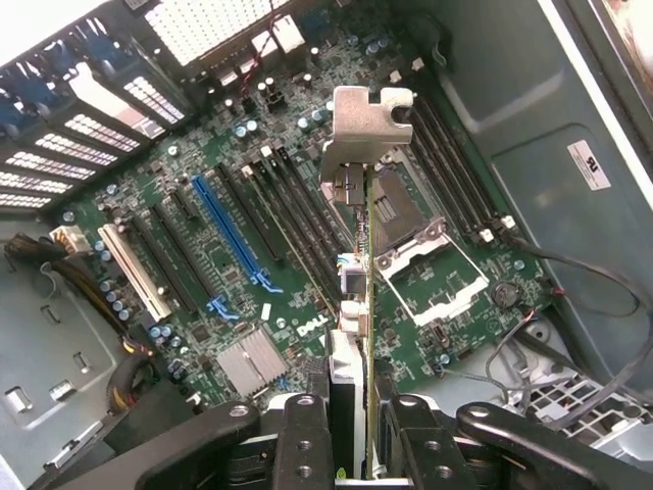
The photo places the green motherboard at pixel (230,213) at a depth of 32.6cm.
